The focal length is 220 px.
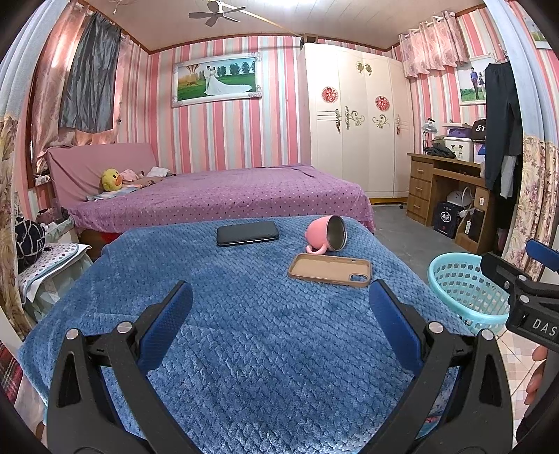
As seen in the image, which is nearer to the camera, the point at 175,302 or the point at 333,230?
the point at 175,302

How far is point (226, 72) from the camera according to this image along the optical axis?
8.212 ft

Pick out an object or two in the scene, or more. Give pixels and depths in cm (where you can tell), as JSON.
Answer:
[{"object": "black phone", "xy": [247, 233], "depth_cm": 53.1}, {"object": "blue blanket", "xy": [245, 349], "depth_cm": 22.3}, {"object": "tan phone case", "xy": [329, 269], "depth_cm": 39.1}, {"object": "pink mug", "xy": [327, 233]}]

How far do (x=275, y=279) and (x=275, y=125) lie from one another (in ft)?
9.50

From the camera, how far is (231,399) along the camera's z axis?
0.524 ft

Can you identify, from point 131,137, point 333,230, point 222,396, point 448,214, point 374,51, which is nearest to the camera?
point 222,396

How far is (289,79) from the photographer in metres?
2.64

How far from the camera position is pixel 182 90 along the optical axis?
2505mm

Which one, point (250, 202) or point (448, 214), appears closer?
point (250, 202)

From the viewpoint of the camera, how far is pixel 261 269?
0.41 metres

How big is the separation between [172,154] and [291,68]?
217.1 cm

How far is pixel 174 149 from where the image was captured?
279.5cm

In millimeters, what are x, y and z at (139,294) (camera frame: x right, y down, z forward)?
(-253, 130, 315)

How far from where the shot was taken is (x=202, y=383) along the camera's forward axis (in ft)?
0.57

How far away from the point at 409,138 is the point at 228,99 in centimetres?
262.1

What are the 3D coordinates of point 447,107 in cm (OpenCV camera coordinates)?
(203.6, -140.0, 173.7)

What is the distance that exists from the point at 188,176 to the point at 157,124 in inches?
50.53

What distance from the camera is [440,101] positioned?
1810mm
